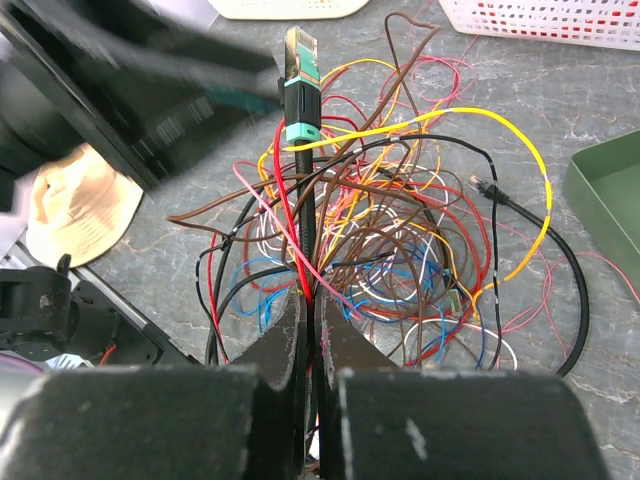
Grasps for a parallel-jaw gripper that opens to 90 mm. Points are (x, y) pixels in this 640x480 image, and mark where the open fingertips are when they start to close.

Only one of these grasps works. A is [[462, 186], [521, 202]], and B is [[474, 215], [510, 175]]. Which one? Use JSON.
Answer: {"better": "B", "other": "slips"}

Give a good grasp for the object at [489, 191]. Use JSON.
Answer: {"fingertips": [[490, 213], [512, 189]]}

